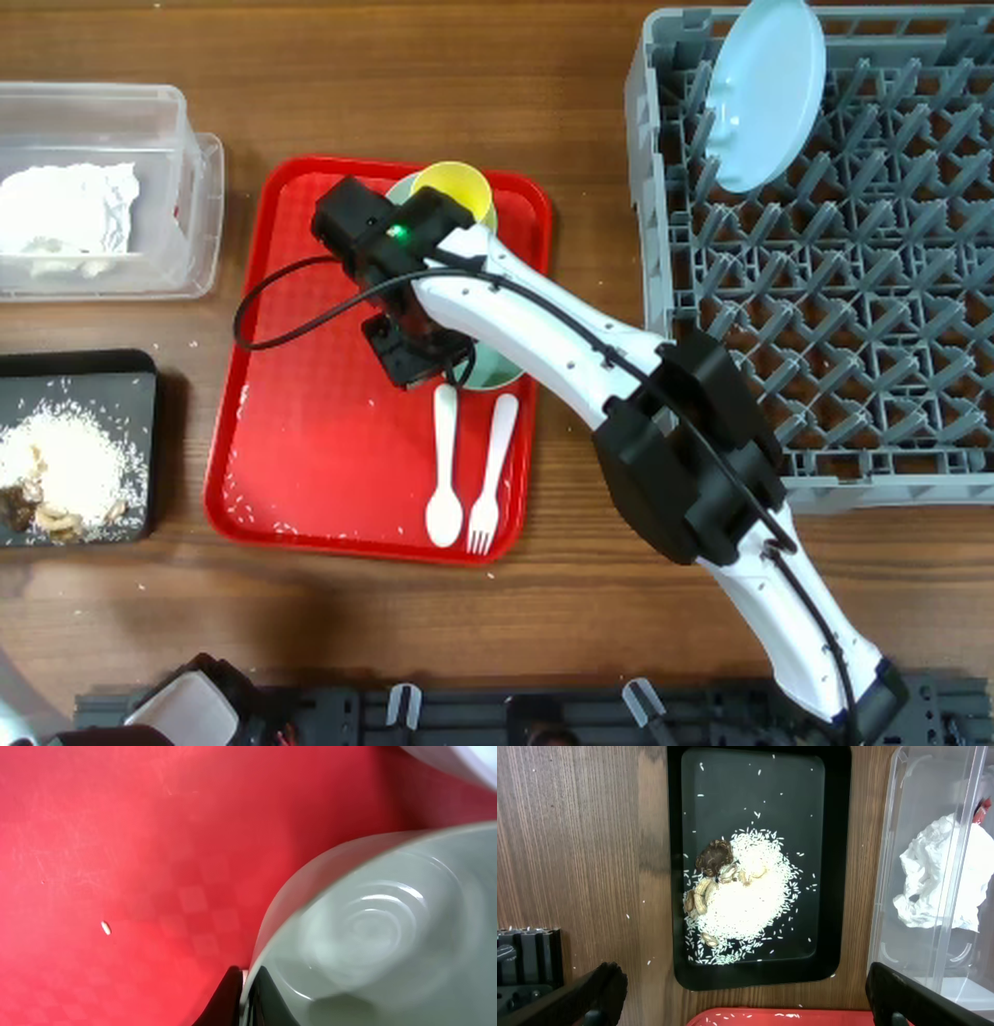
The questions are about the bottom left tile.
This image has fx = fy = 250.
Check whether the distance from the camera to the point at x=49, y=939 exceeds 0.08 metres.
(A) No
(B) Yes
B

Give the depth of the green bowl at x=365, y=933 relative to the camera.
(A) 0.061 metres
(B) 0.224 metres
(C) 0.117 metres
C

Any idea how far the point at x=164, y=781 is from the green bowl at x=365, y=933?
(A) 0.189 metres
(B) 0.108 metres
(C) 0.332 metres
B

